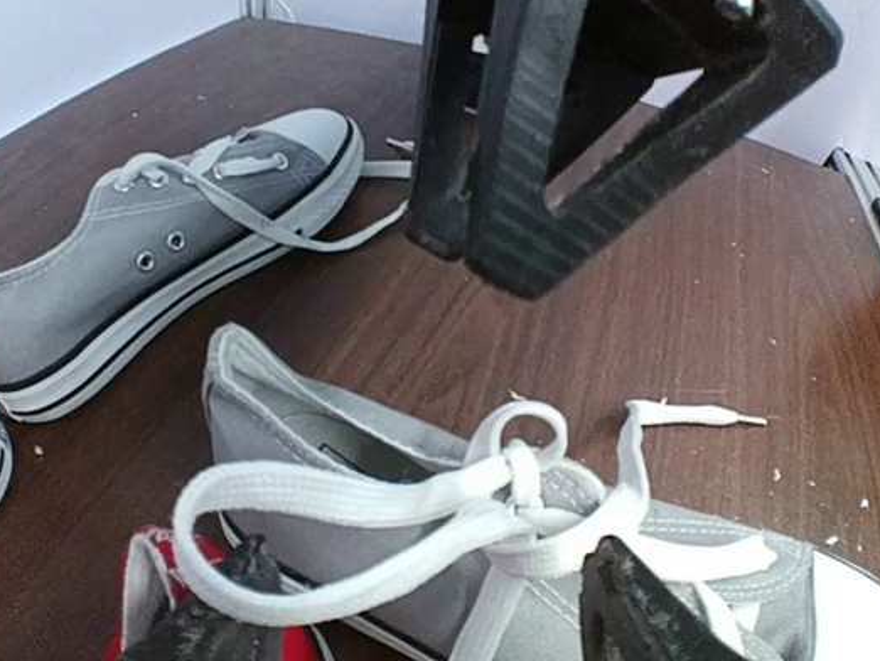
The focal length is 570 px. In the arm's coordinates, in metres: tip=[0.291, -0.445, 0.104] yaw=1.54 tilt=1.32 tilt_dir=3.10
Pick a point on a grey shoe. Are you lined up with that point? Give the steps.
Grey shoe: at (172, 230)
Where the gripper would land if it went straight down: (432, 567)
Error right in the image ≈ -0.112 m
Error up in the image ≈ 0.151 m
Image right, in the arm's axes = (cos(yaw), sin(yaw)) = (cos(1.54), sin(1.54)) = (0.031, 1.000)
Image up, in the arm's axes = (-sin(yaw), cos(yaw)) = (-1.000, 0.031)
Move = error right · image right + error up · image up = -0.112 · (0.031, 1.000) + 0.151 · (-1.000, 0.031) = (-0.154, -0.107) m
Goal = tip + move = (0.291, -0.445) + (-0.154, -0.107) = (0.137, -0.552) m
Length of the move = √((-0.154)² + (-0.107)²) = 0.188 m
Lined up (within 0.02 m)? 0.188 ≥ 0.02, so no
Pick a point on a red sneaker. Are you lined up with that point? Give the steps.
Red sneaker: at (154, 589)
Where the gripper would land if it went straight down: (432, 567)
Error right in the image ≈ -0.059 m
Error up in the image ≈ -0.005 m
Image right, in the arm's axes = (cos(yaw), sin(yaw)) = (cos(1.54), sin(1.54)) = (0.031, 1.000)
Image up, in the arm's axes = (-sin(yaw), cos(yaw)) = (-1.000, 0.031)
Move = error right · image right + error up · image up = -0.059 · (0.031, 1.000) + (-0.005) · (-1.000, 0.031) = (0.003, -0.059) m
Goal = tip + move = (0.291, -0.445) + (0.003, -0.059) = (0.294, -0.504) m
Length of the move = √(0.003² + (-0.059)²) = 0.059 m
Lined up (within 0.02 m)? 0.059 ≥ 0.02, so no
